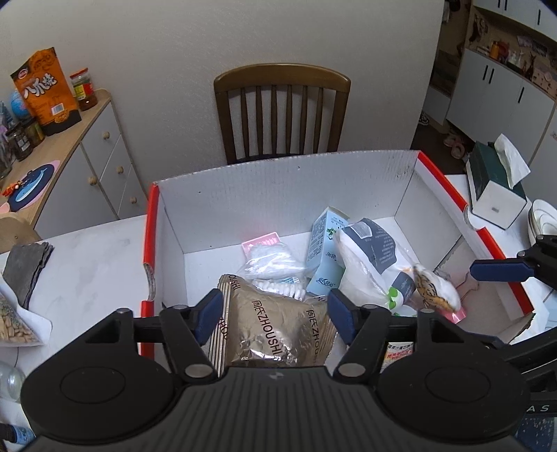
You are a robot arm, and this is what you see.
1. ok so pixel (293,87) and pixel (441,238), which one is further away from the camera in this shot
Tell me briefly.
Pixel (293,87) is farther.
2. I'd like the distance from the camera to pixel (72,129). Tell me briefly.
50.6 cm.
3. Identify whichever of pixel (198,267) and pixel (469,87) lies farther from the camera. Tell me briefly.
Pixel (469,87), it's more distant.
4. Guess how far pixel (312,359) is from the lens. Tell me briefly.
Estimated at 16.4 cm.
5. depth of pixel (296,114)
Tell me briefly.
Looks like 89.6 cm.
